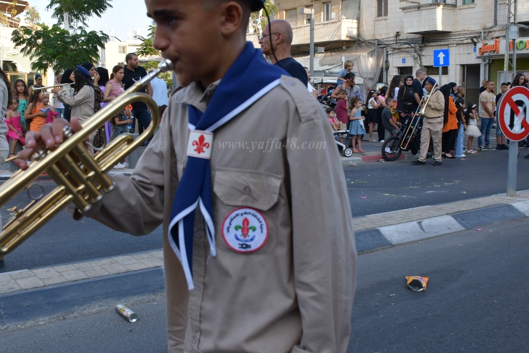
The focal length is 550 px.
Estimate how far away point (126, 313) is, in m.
3.79
